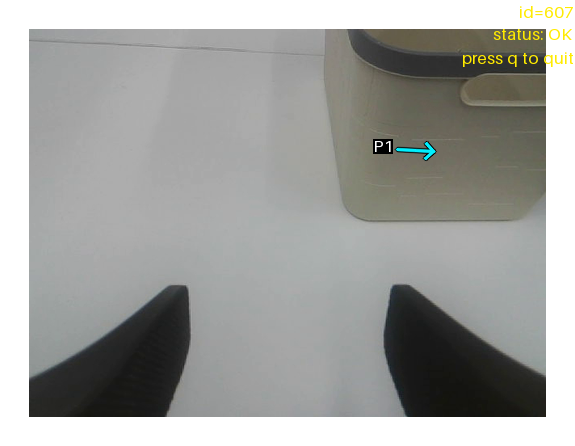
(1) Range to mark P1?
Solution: Estimated at 0.377 metres.
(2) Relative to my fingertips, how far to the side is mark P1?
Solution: My estimate is 0.141 metres to the right.
